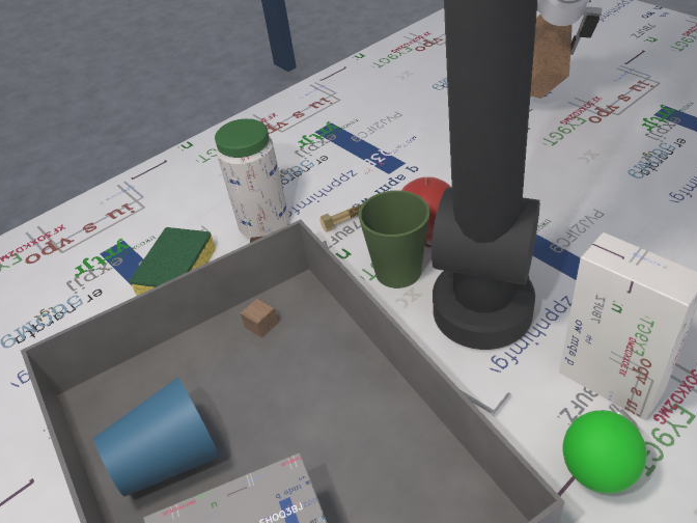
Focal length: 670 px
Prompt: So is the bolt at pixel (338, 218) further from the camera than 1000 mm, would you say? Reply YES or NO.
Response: NO.

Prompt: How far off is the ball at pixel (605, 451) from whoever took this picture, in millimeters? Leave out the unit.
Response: 515

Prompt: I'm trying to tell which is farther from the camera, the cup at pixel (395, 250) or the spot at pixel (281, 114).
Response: spot at pixel (281, 114)

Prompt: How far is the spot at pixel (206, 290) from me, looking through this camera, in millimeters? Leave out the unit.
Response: 717

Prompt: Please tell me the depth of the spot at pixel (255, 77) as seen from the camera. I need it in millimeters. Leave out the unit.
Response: 2820

